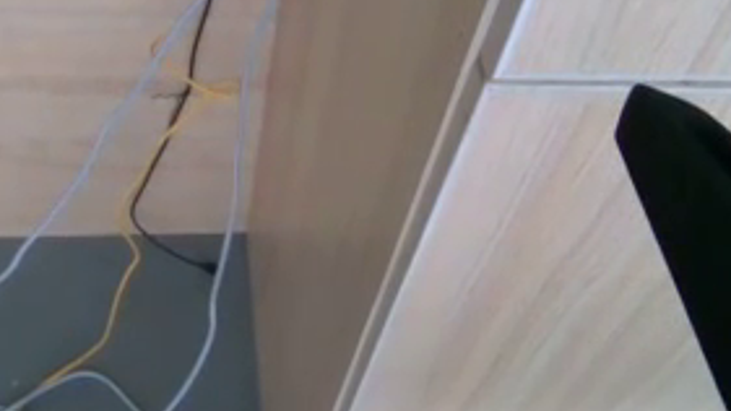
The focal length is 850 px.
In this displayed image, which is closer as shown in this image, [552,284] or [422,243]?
[422,243]

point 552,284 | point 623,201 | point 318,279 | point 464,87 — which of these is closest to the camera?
point 464,87

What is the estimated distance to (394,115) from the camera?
50.5 centimetres

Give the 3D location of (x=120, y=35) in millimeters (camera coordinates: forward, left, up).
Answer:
(921, 268, 186)

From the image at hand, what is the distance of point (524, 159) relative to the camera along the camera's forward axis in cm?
42.5

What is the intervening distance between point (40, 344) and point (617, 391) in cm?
72.9

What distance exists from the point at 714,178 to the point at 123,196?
3.550 ft

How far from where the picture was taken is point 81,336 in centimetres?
109.9

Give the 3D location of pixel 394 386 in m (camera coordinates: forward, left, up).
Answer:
(0.612, -0.018, -0.123)

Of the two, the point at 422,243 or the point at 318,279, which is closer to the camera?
the point at 422,243

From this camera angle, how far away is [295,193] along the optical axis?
2.676ft

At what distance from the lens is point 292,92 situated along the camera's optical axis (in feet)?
2.695

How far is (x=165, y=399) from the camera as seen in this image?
3.527 feet

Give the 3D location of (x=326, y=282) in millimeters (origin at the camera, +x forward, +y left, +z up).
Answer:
(691, 32, -60)

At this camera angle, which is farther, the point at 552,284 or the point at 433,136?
the point at 552,284

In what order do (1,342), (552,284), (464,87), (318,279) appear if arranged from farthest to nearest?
(1,342)
(318,279)
(552,284)
(464,87)

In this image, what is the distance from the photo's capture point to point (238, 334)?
113.9 cm

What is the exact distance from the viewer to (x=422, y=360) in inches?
22.97

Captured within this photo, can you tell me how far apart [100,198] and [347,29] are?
0.636 metres

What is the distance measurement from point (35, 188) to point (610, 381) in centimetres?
76.0

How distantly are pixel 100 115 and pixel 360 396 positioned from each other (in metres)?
0.558

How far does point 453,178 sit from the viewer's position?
0.429 metres

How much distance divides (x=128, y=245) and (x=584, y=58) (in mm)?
919
